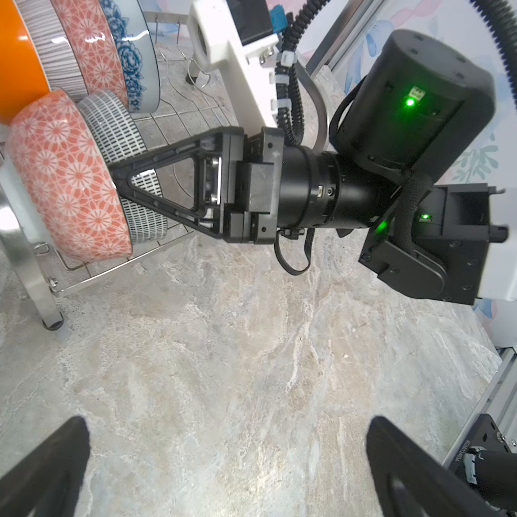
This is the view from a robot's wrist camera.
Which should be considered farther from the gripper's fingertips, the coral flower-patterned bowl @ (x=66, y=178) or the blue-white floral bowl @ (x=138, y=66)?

blue-white floral bowl

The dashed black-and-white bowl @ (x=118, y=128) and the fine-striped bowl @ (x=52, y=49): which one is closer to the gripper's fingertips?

dashed black-and-white bowl

